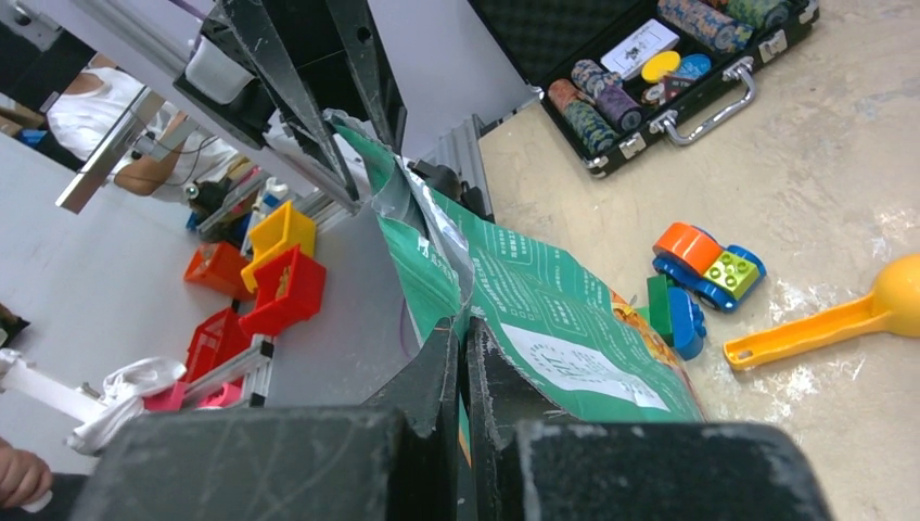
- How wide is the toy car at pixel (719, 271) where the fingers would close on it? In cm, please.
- 4.9 cm
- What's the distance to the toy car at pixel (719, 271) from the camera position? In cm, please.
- 42.4 cm
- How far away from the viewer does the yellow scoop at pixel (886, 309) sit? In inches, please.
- 13.7 in
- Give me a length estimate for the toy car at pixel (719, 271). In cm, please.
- 9.1 cm
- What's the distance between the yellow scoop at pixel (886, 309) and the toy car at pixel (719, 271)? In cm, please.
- 11.8 cm
